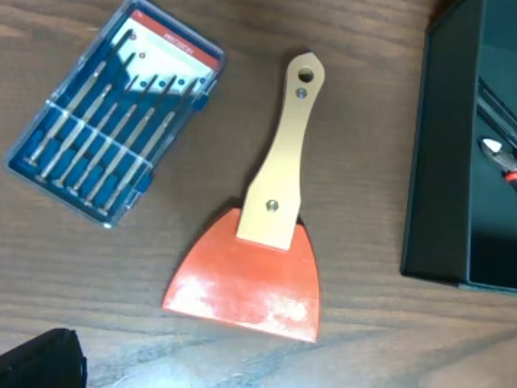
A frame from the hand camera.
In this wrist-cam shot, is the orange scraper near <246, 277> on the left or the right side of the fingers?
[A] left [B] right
A

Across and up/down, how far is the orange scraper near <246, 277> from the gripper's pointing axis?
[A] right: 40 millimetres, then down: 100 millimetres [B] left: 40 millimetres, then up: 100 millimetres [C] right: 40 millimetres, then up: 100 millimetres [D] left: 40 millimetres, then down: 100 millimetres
D

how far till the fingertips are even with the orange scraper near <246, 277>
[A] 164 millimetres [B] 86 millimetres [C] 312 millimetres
A

